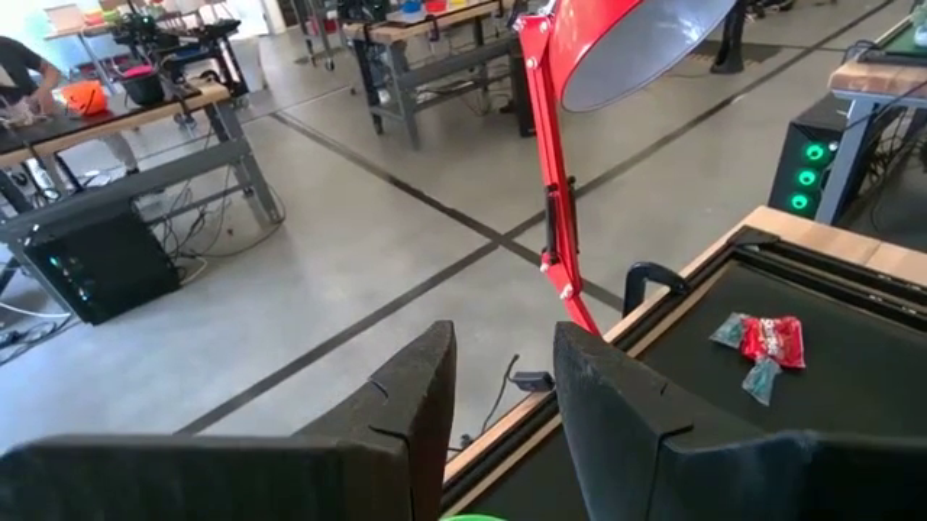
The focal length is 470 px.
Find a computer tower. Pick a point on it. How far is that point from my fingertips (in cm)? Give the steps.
Where the fingertips would meet: at (509, 346), depth: about 11.0 cm
Computer tower: at (97, 258), depth: about 235.1 cm
Forward = object depth - fingertip depth = 235.1 - 11.0 = 224.1 cm
Right of the fingertips: about -188.0 cm
Down from the fingertips: about -4.8 cm
Straight-line distance = sqrt(forward^2 + right^2 + down^2) = sqrt(224.1^2 + (-188.0)^2 + (-4.8)^2) = 292.6 cm
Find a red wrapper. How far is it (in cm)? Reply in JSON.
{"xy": [771, 333], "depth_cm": 62.9}
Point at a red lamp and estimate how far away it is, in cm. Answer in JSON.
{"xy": [574, 67], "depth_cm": 26.6}
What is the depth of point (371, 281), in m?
2.38
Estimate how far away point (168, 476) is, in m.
0.03
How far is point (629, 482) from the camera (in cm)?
6.8
